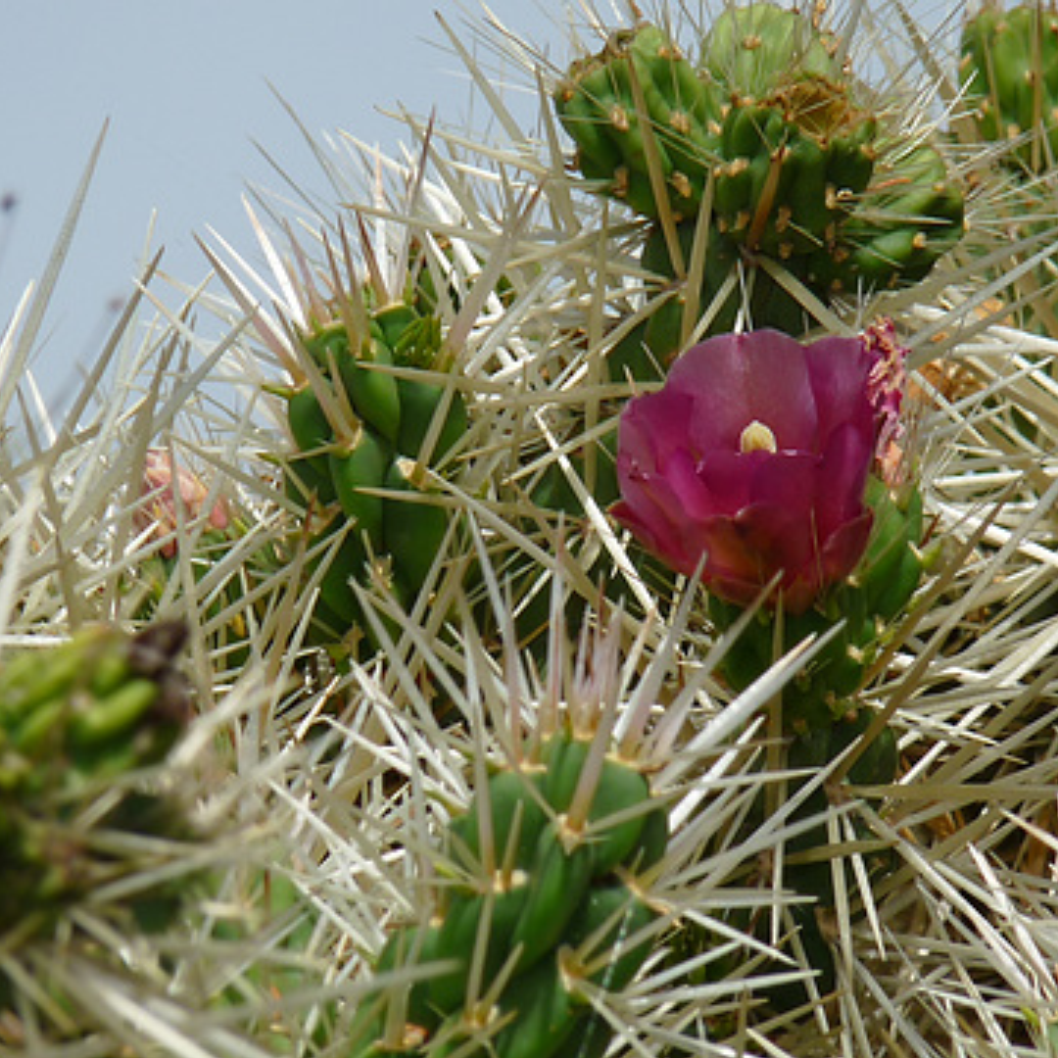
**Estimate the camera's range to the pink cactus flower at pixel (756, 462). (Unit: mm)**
~439 mm

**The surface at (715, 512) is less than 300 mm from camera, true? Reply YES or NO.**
NO

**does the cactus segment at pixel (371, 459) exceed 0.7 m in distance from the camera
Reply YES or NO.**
NO

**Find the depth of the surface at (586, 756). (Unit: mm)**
~416 mm

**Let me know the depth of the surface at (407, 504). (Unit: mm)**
~519 mm

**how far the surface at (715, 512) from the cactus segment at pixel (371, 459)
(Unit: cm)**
~9.4 cm

